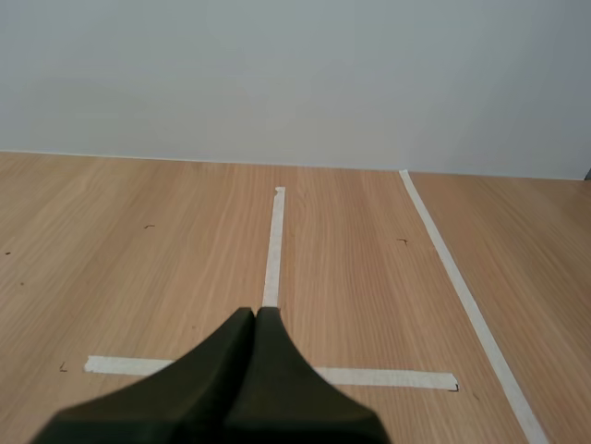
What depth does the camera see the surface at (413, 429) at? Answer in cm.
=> 21.4 cm.
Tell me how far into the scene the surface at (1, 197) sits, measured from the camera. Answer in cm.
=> 38.3 cm.
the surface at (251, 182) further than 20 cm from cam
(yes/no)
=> Yes.
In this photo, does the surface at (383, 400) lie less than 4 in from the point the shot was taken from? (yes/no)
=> No.
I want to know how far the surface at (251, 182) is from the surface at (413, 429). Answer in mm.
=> 315 mm.
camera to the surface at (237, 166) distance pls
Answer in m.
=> 0.471 m.
